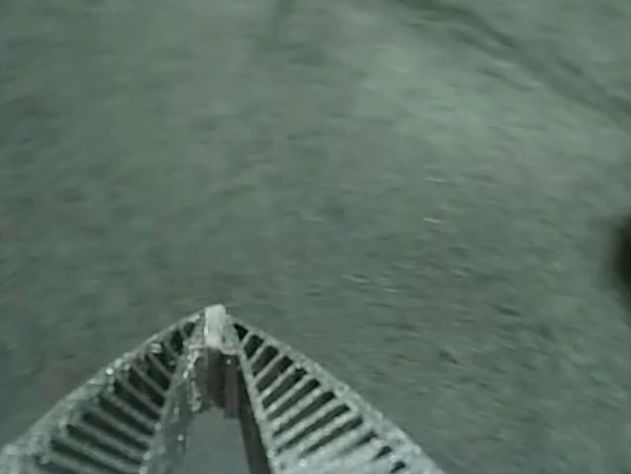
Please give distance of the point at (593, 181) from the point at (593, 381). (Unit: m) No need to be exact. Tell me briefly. Between the point at (593, 181) and the point at (593, 381), the distance is 0.05 m.
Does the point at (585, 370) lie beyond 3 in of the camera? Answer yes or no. yes
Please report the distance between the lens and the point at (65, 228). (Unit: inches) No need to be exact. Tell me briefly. From the lens, the point at (65, 228) is about 6 in away.
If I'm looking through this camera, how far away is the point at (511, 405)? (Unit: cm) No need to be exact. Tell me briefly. The camera is separated from the point at (511, 405) by 15 cm.
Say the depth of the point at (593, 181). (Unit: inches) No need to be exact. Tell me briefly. From the lens, the point at (593, 181) is about 7 in away.
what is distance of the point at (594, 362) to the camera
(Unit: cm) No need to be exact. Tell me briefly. The point at (594, 362) lies at roughly 16 cm from the camera.
